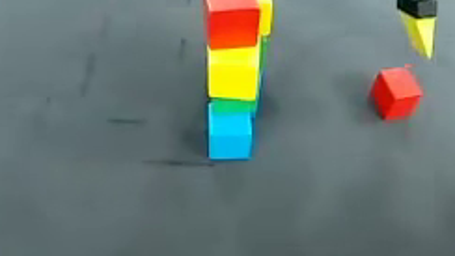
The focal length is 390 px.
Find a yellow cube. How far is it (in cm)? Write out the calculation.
Pixel: (234, 70)
Opposite edges: (207, 71), (258, 71)
Span in pixels = 258 - 207 = 51 px
Actual span ~ 3.0 cm
Distance = focal length * actual span / span in pixels = 390 * 3.0 / 51 = 22.9 cm
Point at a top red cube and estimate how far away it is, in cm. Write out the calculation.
Pixel: (230, 0)
Opposite edges: (205, 16), (259, 12)
Span in pixels = sqrt((259 - 205)**2 + (16 - 12)**2) = 54 px
Actual span ~ 3.1 cm
Distance = focal length * actual span / span in pixels = 390 * 3.1 / 54 = 22.4 cm
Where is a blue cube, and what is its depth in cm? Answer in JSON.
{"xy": [230, 128], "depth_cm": 27.2}
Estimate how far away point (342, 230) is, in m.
0.252
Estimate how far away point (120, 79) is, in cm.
34.7
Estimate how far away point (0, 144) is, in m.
0.313
